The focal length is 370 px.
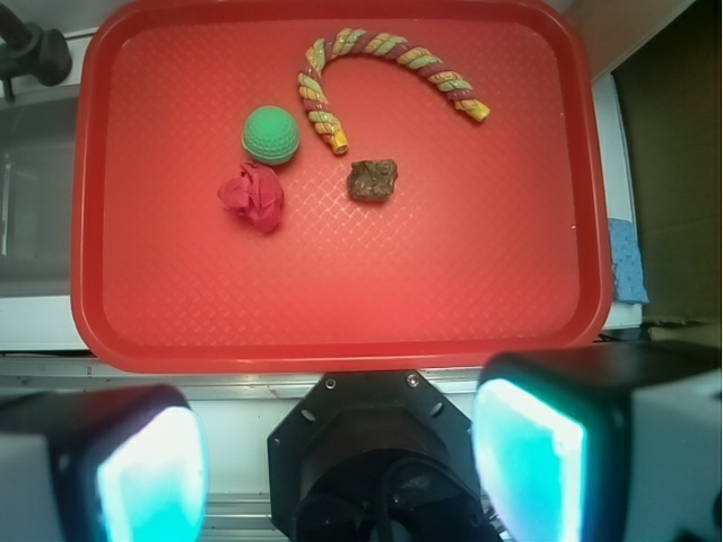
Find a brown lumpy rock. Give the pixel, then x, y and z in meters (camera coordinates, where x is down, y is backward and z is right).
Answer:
[373, 178], at (-0.068, -0.261, 0.021)

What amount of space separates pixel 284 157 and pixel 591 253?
0.242 metres

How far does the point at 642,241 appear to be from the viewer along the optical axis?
0.298 meters

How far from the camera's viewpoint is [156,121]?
0.285 metres

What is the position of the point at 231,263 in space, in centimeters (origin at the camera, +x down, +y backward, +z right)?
(-1.0, -27.6, -8.3)

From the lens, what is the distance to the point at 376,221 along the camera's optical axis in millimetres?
281

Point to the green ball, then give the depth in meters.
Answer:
(271, 136), 0.250 meters

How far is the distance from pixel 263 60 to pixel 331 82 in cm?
5.8

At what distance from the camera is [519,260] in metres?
0.284

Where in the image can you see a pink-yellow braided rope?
(392, 47)

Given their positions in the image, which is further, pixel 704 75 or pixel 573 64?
pixel 573 64

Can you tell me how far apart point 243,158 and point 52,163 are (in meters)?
0.163

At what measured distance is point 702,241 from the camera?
0.247 meters

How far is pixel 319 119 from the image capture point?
27.2 cm

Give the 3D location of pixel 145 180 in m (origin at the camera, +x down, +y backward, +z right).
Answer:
(-0.074, -0.280, -0.152)

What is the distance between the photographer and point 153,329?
272mm

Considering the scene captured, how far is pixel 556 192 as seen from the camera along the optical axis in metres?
0.290

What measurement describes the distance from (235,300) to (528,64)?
306mm

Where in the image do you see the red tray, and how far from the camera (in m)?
(338, 305), 0.276 m

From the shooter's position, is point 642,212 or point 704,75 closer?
point 704,75

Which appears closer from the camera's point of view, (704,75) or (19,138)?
(704,75)
